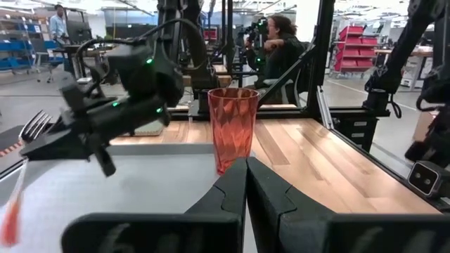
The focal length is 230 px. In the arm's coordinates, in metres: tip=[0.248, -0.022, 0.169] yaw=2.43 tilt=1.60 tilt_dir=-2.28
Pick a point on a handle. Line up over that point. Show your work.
Handle: pixel (10, 218)
Where the gripper would land: below the picture
Gap right in the picture: about -0.332 m
Gap up in the picture: about 0.176 m
Picture right, in the arm's axes = (cos(yaw), sin(yaw)) = (cos(2.43), sin(2.43)) = (-0.757, 0.653)
Picture up, in the arm's axes = (-sin(yaw), cos(yaw)) = (-0.653, -0.757)
Move = gap right * picture right + gap up * picture up = -0.332 * (-0.757, 0.653) + 0.176 * (-0.653, -0.757) = (0.136, -0.350) m
Target = tip + move = (0.248, -0.022) + (0.136, -0.350) = (0.384, -0.372) m
Length of the move = sqrt(0.136^2 + (-0.350)^2) = 0.375 m
Lined up already (within 0.02 m)? 0.375 >= 0.02, so no
